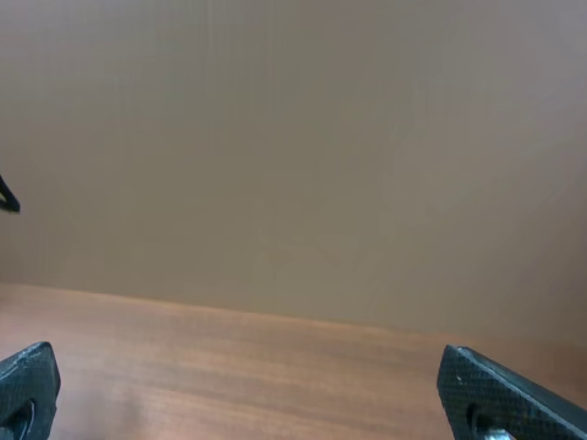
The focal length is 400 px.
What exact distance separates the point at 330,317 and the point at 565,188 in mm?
379

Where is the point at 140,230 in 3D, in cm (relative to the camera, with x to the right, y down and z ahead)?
(-28.5, 1.9, 71.2)

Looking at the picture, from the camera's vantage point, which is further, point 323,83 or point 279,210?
point 279,210

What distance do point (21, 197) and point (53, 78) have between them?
0.253 metres

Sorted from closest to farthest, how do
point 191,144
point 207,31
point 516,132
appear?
point 516,132 < point 207,31 < point 191,144

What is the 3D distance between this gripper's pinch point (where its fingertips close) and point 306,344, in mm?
531

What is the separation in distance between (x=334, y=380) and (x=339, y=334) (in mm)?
118

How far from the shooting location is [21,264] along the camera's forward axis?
0.797 metres

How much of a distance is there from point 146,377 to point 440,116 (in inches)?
20.97

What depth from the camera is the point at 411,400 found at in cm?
48.7

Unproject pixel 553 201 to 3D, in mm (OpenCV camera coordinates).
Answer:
(347, -26, 562)

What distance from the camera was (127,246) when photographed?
2.383 ft

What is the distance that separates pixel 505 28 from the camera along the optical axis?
517 mm

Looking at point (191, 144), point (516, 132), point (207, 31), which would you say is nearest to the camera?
point (516, 132)

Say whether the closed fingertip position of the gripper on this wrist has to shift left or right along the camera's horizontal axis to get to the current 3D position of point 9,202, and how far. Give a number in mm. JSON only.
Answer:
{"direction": "left", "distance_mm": 316}

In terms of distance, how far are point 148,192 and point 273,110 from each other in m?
0.269

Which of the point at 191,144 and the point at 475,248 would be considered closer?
the point at 475,248

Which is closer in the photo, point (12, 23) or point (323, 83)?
point (323, 83)

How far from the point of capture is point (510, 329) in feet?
2.020

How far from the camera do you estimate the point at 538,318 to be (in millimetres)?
605

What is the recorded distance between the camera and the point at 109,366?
535 millimetres

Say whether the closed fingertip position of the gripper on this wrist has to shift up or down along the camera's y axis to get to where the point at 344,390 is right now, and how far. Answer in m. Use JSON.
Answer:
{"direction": "down", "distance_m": 0.178}

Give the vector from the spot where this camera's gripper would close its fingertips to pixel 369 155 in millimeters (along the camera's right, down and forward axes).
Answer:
(119, -129, 500)

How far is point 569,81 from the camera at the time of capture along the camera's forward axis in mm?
522

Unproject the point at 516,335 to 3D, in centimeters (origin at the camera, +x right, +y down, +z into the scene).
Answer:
(32.9, 17.1, 61.6)

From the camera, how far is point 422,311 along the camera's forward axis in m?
0.636

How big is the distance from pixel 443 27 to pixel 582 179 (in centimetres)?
26.9
